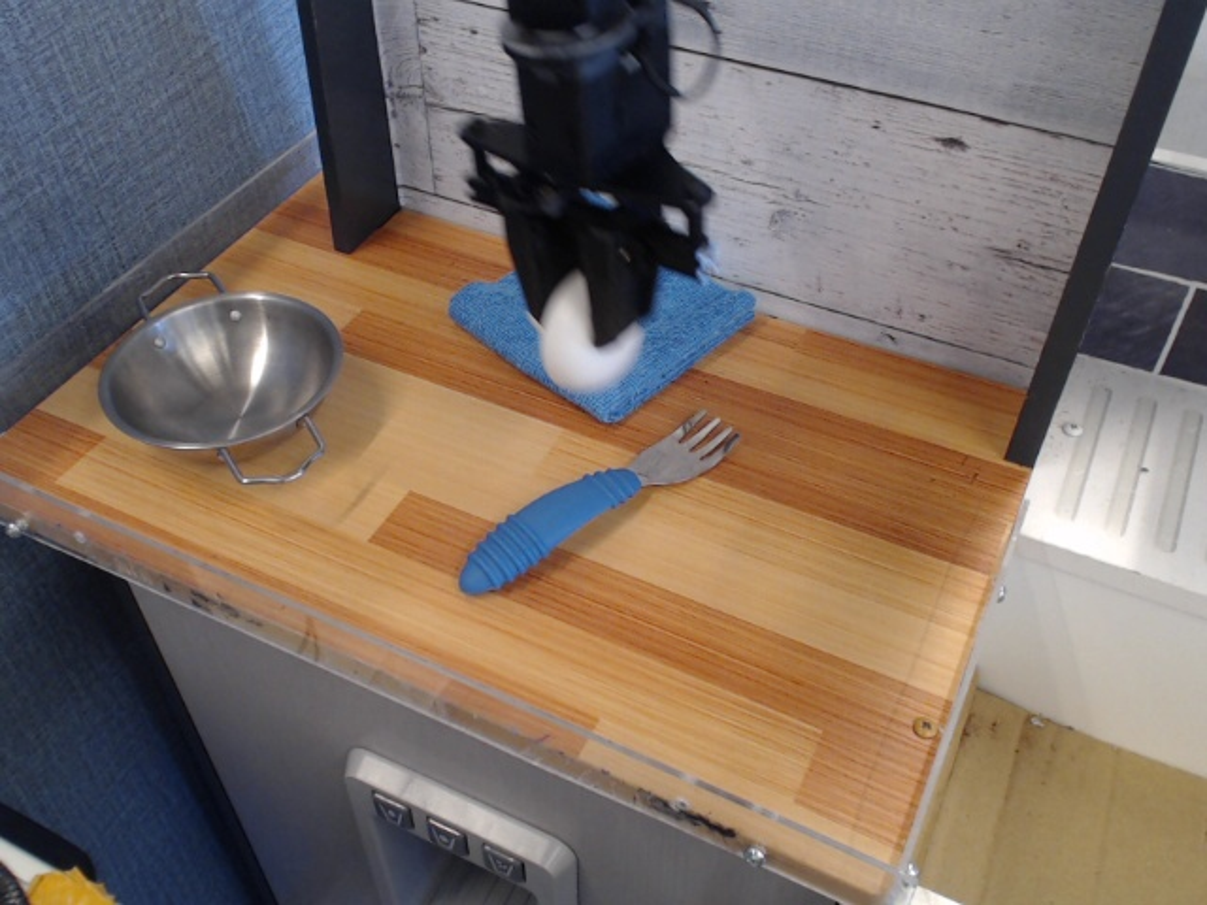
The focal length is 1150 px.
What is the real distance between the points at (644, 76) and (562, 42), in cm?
3.7
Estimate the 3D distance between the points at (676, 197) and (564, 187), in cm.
3.9
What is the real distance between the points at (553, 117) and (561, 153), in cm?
1.2
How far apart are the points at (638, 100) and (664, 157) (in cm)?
2.0
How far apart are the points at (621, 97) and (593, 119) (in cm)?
1.5
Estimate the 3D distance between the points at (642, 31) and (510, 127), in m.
0.065
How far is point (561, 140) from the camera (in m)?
0.362
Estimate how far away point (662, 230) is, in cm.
37.6
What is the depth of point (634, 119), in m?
0.371
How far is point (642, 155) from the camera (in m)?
0.378
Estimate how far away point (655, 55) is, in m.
0.367
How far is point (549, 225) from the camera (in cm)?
39.9
